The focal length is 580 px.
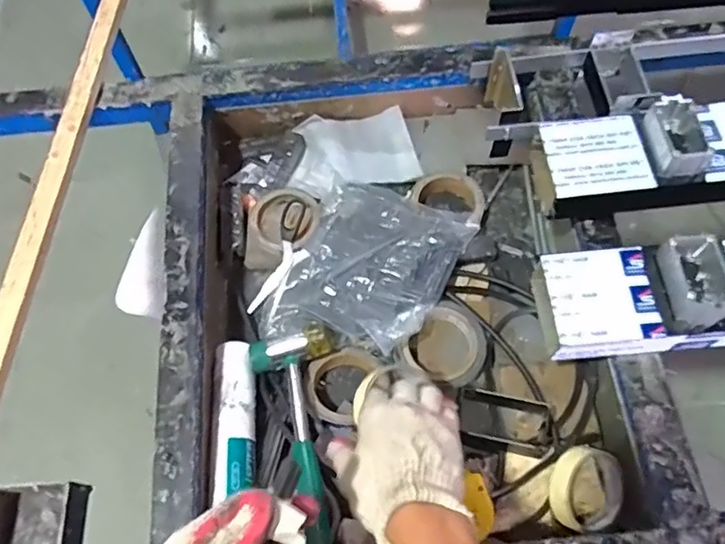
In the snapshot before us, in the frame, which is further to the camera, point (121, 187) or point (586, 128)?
point (121, 187)

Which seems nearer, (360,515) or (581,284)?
(360,515)

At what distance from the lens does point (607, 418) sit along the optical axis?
65.8 cm

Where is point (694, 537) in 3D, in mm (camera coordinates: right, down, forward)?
(308, 246, 541)

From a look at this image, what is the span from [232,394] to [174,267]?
0.160 m

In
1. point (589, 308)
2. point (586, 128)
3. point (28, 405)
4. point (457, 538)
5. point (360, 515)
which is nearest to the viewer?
point (457, 538)

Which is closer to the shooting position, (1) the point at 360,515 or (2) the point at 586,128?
(1) the point at 360,515

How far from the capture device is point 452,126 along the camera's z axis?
85.8 cm

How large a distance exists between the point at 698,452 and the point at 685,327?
997 millimetres

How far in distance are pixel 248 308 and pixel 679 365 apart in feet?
3.856

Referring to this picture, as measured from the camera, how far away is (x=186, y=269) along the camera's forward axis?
676 millimetres

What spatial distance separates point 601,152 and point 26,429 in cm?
126.5

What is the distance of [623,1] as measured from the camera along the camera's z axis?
2.647 ft

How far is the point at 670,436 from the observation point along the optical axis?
1.901 ft

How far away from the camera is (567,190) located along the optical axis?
643mm

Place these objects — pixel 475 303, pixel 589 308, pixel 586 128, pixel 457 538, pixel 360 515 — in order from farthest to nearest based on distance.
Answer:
pixel 475 303
pixel 586 128
pixel 589 308
pixel 360 515
pixel 457 538

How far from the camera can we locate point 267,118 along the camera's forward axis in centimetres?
83.8

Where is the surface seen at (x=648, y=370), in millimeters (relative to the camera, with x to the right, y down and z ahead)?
(298, 102, 608)

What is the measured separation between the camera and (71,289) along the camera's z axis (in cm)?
132.5

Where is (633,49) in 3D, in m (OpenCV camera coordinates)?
(0.350, -0.287, 0.752)

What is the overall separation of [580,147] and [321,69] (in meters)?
0.358

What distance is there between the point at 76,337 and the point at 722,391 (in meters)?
1.525

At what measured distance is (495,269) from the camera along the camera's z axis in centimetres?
78.6
